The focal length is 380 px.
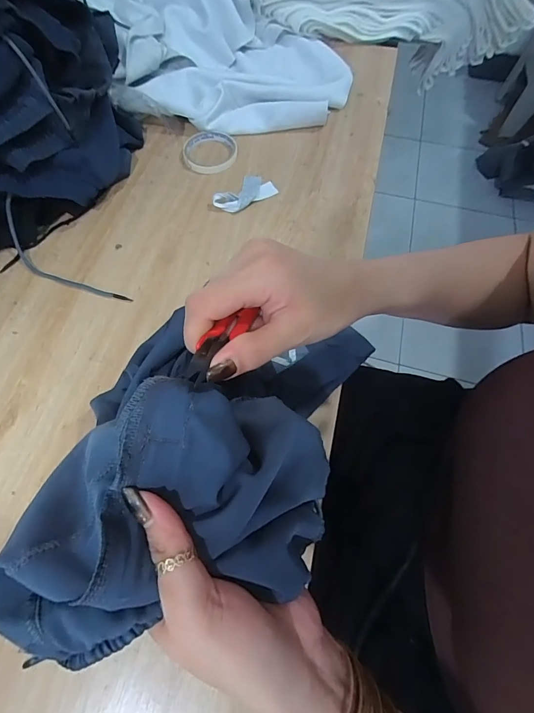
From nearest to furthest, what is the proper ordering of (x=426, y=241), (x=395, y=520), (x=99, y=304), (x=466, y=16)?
(x=395, y=520) < (x=99, y=304) < (x=466, y=16) < (x=426, y=241)

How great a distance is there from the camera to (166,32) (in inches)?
24.10

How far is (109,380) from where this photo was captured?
1.406 feet

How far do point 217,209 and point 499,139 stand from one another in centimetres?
180.6

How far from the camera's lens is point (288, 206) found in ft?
1.814

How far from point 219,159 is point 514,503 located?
0.570m

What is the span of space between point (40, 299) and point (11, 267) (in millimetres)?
74

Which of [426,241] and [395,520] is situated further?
[426,241]

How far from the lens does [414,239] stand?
5.395 feet

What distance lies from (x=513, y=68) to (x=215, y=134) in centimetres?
193.2

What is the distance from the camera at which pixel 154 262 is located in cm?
49.9

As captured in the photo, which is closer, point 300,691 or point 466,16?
point 300,691

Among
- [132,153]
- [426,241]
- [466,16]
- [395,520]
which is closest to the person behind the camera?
[395,520]

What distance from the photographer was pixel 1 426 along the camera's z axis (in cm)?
40.0

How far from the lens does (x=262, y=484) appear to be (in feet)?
0.671

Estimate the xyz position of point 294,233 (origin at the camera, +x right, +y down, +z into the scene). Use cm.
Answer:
(3.5, -18.0, 53.8)

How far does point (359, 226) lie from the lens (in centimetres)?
54.8

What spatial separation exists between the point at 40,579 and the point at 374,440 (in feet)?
1.181

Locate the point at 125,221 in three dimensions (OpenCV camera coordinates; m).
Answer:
(-0.214, -0.203, 0.522)

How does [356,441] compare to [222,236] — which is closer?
[356,441]

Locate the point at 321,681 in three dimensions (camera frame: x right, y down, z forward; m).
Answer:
(0.022, 0.147, 0.189)

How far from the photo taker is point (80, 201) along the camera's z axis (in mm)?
484

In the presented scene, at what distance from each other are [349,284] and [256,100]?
1.832ft
